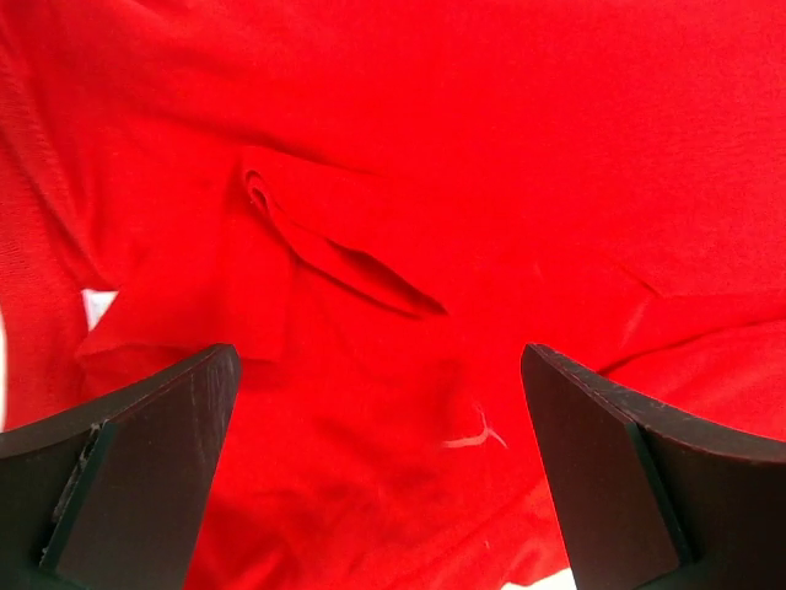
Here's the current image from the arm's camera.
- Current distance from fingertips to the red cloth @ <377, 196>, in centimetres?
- Estimated at 6.0 cm.
